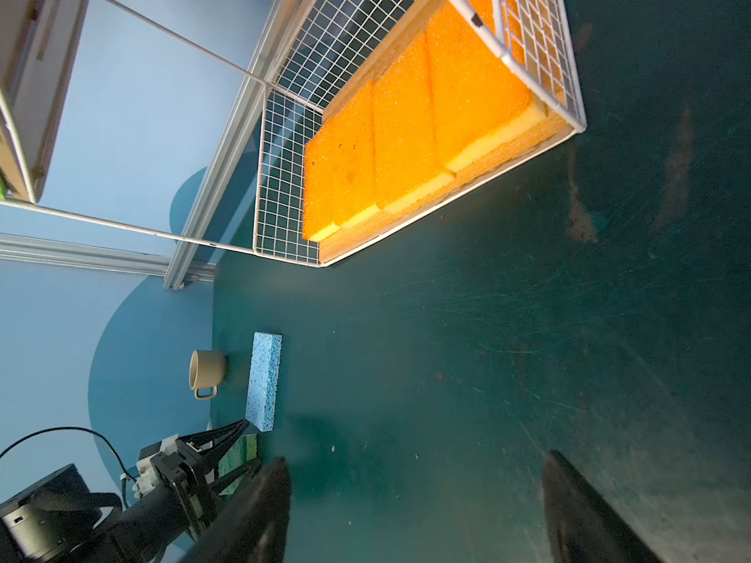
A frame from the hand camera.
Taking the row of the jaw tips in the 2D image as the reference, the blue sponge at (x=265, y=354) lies above it.
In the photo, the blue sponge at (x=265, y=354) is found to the left of the gripper.
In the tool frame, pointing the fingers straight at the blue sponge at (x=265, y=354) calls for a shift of 20.1 centimetres left and 20.7 centimetres down.
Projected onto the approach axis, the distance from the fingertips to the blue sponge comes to 32.6 centimetres.
